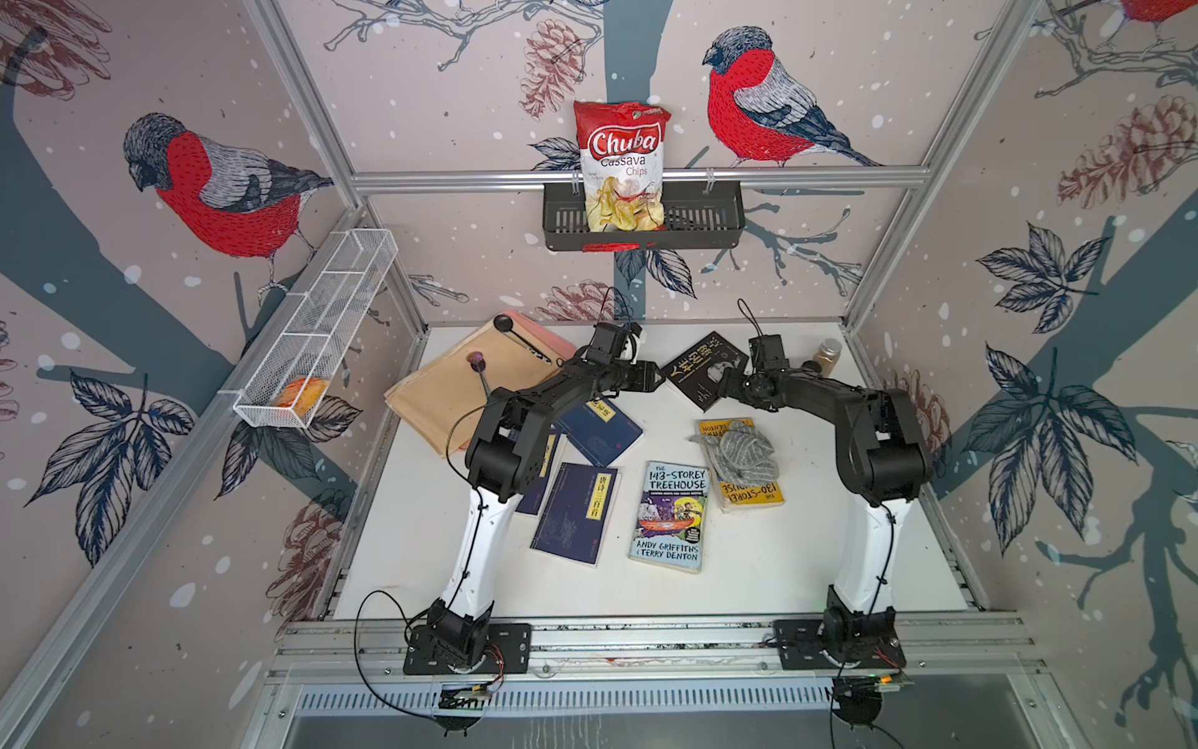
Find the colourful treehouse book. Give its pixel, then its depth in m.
(672, 499), 0.890 m
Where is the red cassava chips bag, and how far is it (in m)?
(622, 166), 0.834 m
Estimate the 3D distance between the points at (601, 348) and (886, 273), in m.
0.760
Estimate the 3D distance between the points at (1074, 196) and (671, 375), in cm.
73.8
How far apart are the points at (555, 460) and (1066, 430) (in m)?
0.854
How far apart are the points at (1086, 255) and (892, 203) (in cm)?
44.3
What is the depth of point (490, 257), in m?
1.138
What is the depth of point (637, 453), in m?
0.983
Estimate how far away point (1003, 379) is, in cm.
79.7
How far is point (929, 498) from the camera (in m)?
0.969
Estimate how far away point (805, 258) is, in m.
1.161
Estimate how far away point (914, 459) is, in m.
0.562
